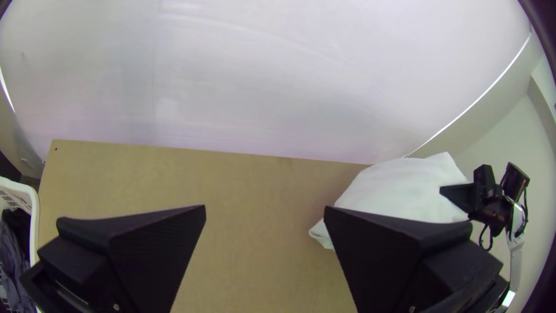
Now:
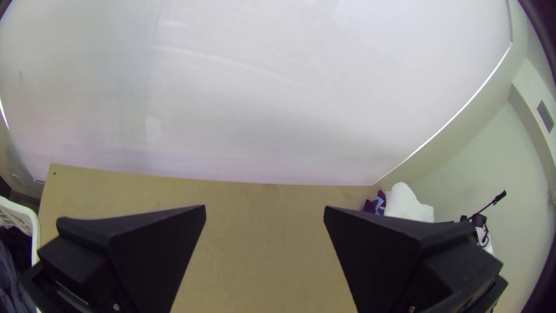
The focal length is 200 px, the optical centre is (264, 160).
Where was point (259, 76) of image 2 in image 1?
[271, 41]
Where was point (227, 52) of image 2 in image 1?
[236, 16]
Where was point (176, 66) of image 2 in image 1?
[181, 33]
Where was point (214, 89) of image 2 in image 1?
[223, 56]
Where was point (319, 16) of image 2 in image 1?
out of view
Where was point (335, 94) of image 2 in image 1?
[354, 64]
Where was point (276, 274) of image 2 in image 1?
[287, 256]
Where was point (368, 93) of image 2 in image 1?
[388, 64]
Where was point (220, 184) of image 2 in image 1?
[231, 156]
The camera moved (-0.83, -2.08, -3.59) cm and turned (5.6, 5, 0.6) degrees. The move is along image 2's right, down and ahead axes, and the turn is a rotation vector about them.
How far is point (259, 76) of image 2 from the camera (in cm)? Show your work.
Match in image 1: (271, 41)
Lens distortion: too large to triangulate
Depth ≈ 40.7 cm
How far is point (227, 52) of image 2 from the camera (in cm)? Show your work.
Match in image 1: (236, 16)
Lens distortion: too large to triangulate
Depth ≈ 34.4 cm
